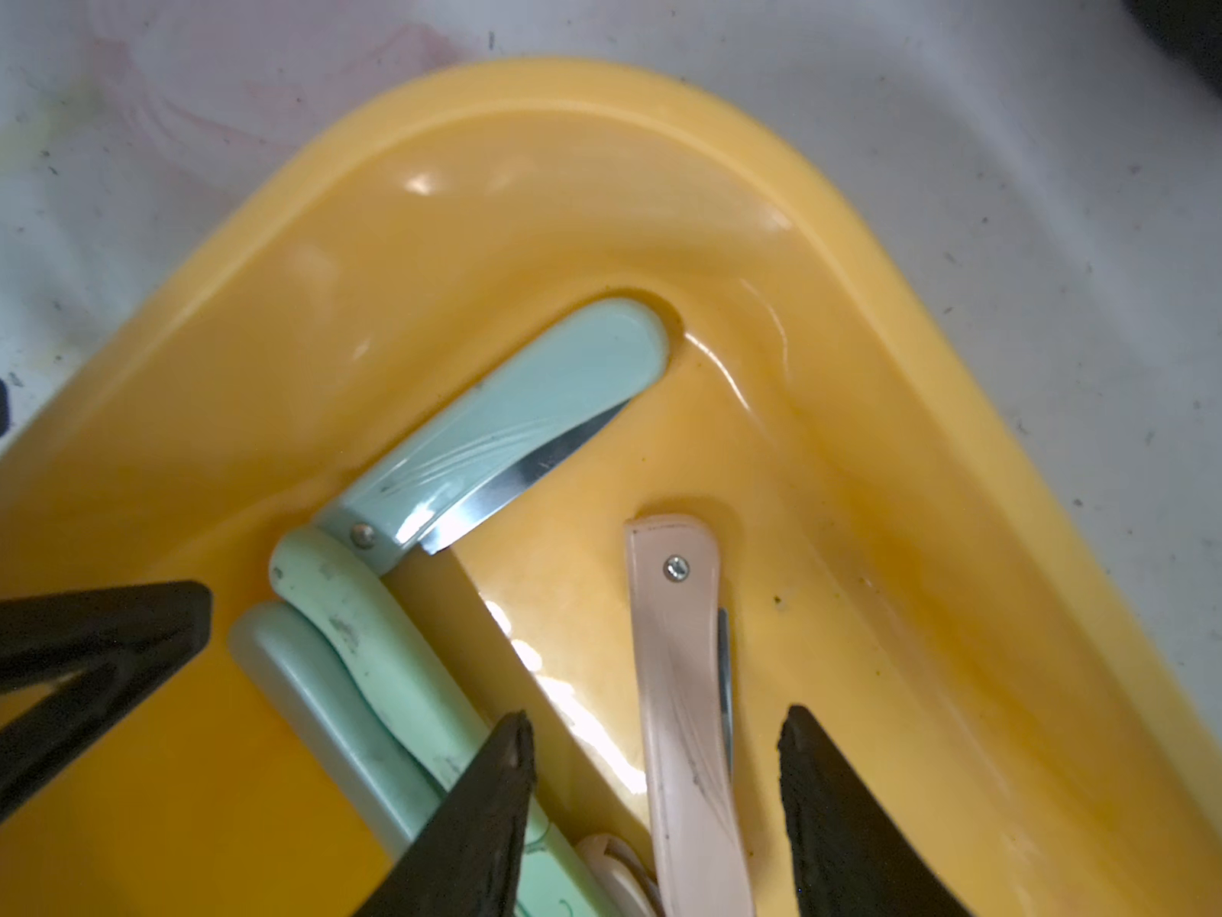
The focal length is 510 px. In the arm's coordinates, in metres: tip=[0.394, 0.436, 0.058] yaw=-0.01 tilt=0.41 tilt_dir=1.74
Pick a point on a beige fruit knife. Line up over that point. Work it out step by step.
Beige fruit knife: at (673, 558)
Spot straight below the gripper: (659, 679)
Offset right in the image ≈ 0.003 m
Offset up in the image ≈ 0.026 m
Image right, in the arm's axes = (cos(yaw), sin(yaw)) = (cos(-0.01), sin(-0.01)) = (1.000, -0.010)
Image up, in the arm's axes = (-sin(yaw), cos(yaw)) = (0.010, 1.000)
Move = offset right · image right + offset up · image up = 0.003 · (1.000, -0.010) + 0.026 · (0.010, 1.000) = (0.003, 0.026) m
Goal = tip + move = (0.394, 0.436) + (0.003, 0.026) = (0.397, 0.462) m
Length of the move = √(0.003² + 0.026²) = 0.026 m
Lined up before the move (within 0.02 m)? 0.026 ≥ 0.02, so no
